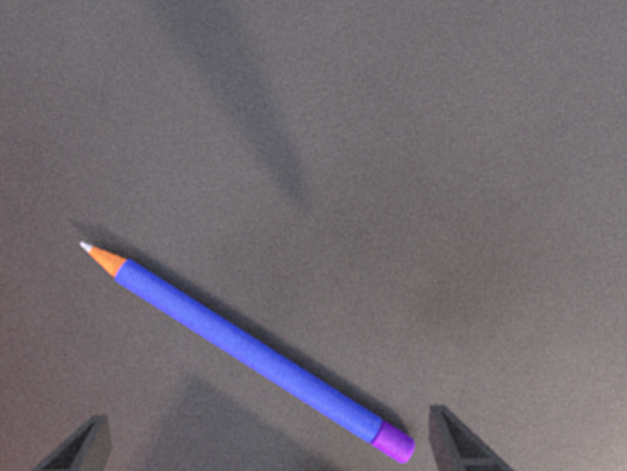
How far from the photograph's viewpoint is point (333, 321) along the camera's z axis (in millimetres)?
203

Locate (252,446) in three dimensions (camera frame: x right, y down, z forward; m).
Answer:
(-0.021, 0.074, 0.219)

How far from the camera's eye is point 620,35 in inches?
6.69

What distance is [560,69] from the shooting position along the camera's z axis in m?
0.174

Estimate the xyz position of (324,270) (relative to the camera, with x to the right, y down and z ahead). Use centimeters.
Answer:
(0.3, 1.1, 20.0)

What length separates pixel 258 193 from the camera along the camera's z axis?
19.8cm

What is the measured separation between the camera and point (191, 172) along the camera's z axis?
20.1 centimetres

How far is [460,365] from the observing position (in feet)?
0.652

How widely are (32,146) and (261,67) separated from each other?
0.085 m

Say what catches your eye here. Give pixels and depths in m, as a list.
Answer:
- pen [257,355]: 0.202 m

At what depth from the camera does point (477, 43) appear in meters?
0.177

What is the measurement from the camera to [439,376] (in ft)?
0.659
